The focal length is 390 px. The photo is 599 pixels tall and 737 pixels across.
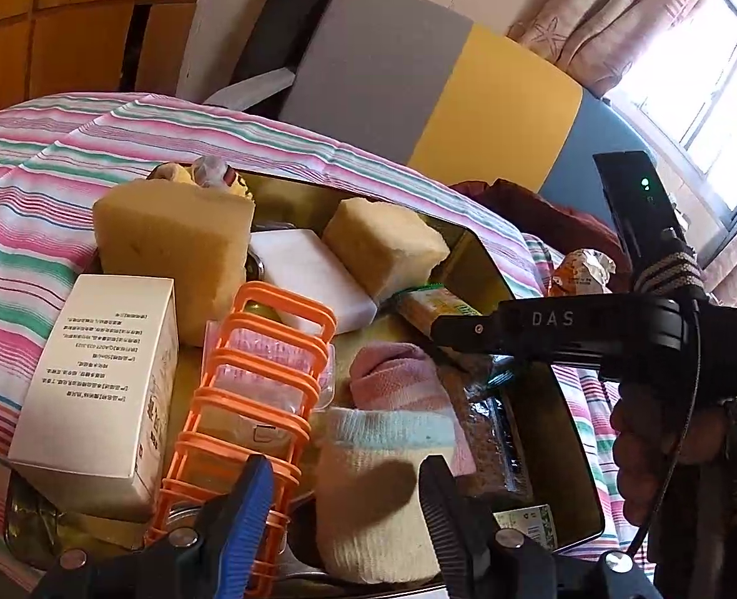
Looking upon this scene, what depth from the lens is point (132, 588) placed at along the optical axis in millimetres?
50

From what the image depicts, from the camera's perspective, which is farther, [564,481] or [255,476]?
[564,481]

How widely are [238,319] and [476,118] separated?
38.58 inches

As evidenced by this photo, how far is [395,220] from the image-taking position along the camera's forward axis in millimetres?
262

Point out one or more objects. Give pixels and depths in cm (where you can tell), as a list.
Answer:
- golden metal tray [566, 426]: 19.6 cm
- white carton [104, 400]: 9.6 cm
- striped cloth [10, 225]
- orange rack [257, 413]: 12.6 cm
- pink sock [398, 375]: 17.2 cm
- cream sock [379, 500]: 11.9 cm

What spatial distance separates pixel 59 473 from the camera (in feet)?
0.250

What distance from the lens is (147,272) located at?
160mm

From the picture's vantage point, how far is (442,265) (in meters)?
0.334

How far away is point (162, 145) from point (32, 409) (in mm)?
361

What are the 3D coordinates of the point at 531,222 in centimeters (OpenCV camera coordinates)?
(31.6, -15.8, 68.9)

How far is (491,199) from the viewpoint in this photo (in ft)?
2.631

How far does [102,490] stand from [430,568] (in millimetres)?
118

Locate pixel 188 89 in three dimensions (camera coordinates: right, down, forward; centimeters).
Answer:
(-63.1, -79.6, 113.1)

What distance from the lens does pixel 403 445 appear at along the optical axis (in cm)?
12.7

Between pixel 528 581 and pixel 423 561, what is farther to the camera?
pixel 423 561

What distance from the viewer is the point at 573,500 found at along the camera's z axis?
16.9cm

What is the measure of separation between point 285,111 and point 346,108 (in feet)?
0.539

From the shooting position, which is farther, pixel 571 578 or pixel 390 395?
pixel 390 395
